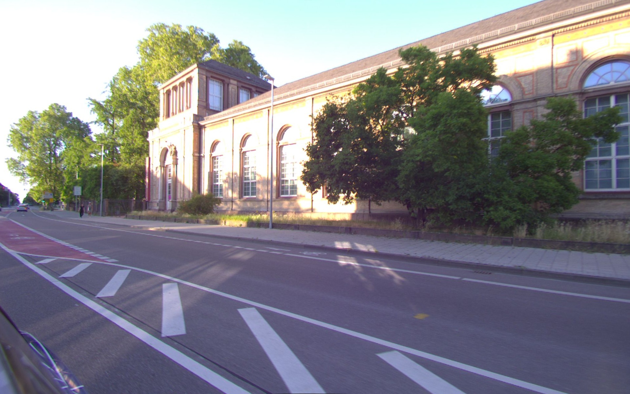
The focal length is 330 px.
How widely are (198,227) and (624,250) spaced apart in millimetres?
20401

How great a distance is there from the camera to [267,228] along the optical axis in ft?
63.4

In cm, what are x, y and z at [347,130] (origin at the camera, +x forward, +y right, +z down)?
(1366, 155, -265)

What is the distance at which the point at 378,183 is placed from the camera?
15342 mm

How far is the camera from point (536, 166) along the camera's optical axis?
43.0ft

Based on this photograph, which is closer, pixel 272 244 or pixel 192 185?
pixel 272 244

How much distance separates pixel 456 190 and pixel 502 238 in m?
2.26

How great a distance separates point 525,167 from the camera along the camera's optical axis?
11.9 metres

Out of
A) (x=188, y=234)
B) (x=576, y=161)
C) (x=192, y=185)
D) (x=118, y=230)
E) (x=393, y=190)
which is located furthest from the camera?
(x=192, y=185)

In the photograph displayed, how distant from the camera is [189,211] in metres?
27.5

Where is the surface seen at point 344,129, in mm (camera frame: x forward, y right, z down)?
(14086, 1469, -2760)

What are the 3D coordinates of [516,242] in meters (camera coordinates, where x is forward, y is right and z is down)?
(11.30, 7.11, 1.57)

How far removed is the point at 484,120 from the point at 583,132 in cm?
460

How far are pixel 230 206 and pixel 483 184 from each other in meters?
23.7

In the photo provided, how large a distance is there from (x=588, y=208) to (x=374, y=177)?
9533 millimetres

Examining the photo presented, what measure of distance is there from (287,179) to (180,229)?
9501 mm

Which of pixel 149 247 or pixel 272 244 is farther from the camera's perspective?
pixel 272 244

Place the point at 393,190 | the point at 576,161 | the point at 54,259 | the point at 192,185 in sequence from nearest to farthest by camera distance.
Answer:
the point at 54,259 < the point at 576,161 < the point at 393,190 < the point at 192,185

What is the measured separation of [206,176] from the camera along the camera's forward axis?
33934mm

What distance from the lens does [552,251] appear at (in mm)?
10088

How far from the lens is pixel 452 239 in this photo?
12619 mm

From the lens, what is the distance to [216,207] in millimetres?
27145
